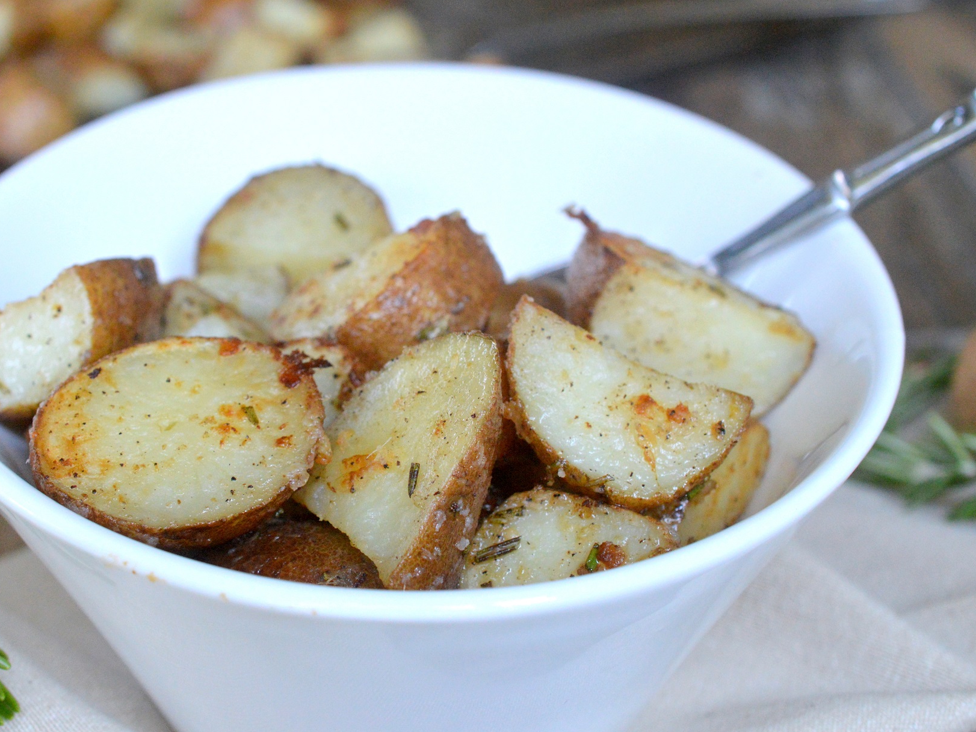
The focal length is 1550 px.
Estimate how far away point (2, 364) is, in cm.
29.1
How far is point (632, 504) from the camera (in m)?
0.268
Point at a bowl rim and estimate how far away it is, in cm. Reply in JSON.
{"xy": [350, 597], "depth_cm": 22.6}
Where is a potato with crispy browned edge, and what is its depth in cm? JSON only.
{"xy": [179, 439], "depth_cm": 26.3}
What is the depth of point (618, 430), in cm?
27.1
